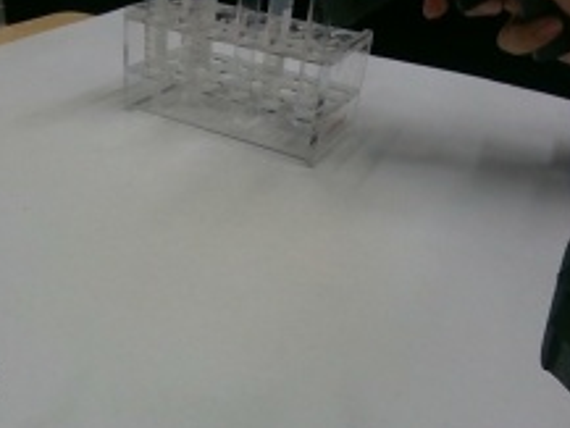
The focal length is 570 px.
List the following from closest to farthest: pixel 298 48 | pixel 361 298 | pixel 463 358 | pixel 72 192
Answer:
pixel 463 358 → pixel 361 298 → pixel 72 192 → pixel 298 48

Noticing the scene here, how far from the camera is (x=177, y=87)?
0.409 metres

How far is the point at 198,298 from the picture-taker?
0.820 ft

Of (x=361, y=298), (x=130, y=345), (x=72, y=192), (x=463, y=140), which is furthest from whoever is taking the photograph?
(x=463, y=140)

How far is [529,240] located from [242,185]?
165 mm

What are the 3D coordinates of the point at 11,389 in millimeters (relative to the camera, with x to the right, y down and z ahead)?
(-97, 63, 190)

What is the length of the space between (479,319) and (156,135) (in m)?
0.236

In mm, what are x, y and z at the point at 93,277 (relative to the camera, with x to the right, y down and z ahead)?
(-88, 29, 251)

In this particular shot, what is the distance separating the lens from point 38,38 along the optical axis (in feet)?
1.794

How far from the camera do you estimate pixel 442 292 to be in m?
0.283

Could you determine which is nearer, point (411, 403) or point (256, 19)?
point (411, 403)

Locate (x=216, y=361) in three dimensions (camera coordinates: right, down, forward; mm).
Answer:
(-27, 58, 220)

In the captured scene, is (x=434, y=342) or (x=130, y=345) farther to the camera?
(x=434, y=342)

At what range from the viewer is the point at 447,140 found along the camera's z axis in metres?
0.452

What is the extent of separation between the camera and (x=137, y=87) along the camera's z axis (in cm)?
41.3

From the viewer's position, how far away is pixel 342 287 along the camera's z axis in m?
0.275

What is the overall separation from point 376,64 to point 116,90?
27.7 centimetres

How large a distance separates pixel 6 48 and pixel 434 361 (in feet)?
1.548

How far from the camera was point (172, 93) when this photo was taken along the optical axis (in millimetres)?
412

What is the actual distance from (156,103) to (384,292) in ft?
0.771

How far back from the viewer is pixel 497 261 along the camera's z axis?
0.315 meters

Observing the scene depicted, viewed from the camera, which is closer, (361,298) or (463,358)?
(463,358)

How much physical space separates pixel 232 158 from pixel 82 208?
0.364ft
